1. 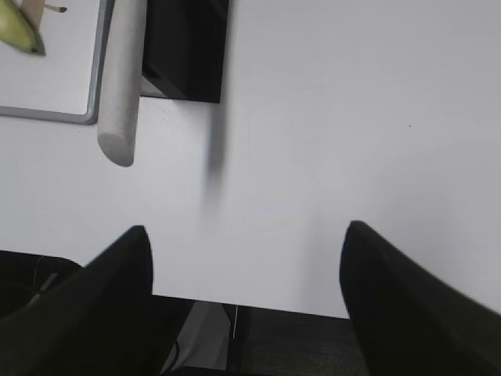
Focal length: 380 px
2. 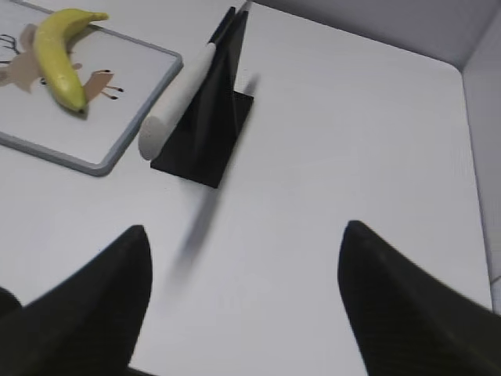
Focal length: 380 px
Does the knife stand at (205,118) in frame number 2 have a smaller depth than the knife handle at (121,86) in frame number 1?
no
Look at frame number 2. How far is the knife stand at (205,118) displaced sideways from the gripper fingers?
left by 1.4 in
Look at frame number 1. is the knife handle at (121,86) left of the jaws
yes
